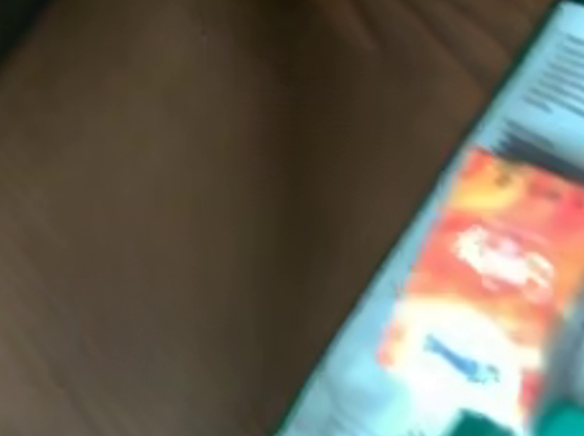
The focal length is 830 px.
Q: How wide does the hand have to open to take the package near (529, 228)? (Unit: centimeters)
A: 4.8 cm.
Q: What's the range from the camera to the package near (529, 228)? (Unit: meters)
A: 0.236 m.
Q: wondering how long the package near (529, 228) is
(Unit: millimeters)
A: 72 mm.
